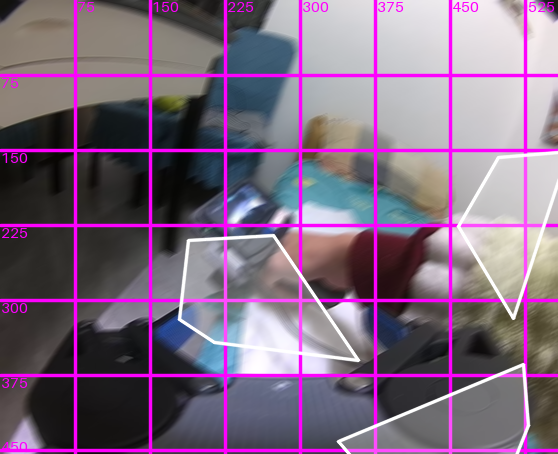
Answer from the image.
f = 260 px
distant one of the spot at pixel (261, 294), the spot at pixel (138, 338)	the spot at pixel (261, 294)
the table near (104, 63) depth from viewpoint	23.9 cm
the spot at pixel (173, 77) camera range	43.4 cm
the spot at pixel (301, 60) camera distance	108.6 cm
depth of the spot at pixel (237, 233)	25.5 cm
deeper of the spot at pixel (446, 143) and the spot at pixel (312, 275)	the spot at pixel (446, 143)
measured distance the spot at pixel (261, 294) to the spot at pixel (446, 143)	137.2 cm
